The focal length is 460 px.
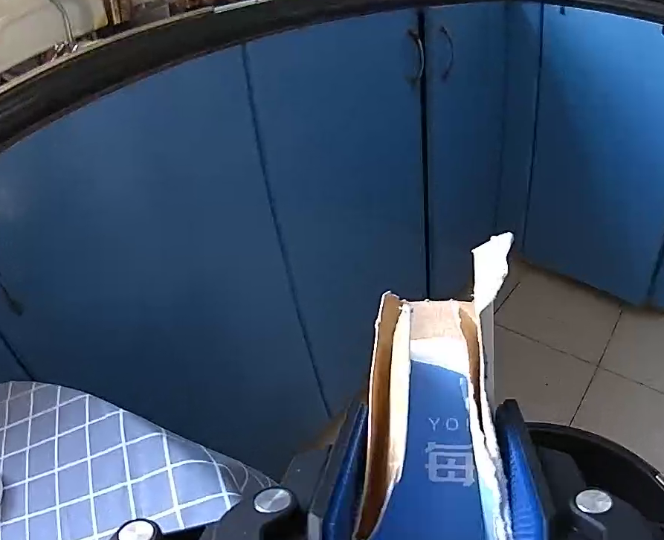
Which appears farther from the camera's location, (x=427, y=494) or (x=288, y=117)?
(x=288, y=117)

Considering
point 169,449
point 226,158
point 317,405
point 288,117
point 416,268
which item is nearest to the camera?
point 169,449

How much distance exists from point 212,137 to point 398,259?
1.603ft

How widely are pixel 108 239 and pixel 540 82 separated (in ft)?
3.07

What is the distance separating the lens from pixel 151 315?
0.51m

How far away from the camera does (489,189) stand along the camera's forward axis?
1.09 meters

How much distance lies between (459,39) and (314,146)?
1.301ft

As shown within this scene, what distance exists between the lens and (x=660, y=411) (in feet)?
2.55

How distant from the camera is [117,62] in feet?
1.27

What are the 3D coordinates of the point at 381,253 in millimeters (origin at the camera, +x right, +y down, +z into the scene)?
(89, -31, 835)

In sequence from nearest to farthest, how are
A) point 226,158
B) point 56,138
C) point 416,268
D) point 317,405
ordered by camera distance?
point 56,138, point 226,158, point 317,405, point 416,268

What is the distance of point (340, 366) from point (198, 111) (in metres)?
0.54

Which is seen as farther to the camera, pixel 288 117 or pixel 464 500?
pixel 288 117

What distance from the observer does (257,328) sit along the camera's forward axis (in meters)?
0.66

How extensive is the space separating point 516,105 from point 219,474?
3.435ft

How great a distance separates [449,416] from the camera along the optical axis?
0.324ft

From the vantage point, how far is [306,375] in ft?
2.55

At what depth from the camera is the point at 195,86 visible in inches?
18.07

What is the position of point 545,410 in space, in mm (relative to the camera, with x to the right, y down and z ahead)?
(441, 295, 855)

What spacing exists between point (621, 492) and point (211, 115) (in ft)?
1.74

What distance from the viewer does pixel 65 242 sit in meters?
0.40

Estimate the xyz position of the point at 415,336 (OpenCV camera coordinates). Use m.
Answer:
(0.021, 0.017, 0.112)

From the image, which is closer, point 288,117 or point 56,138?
point 56,138
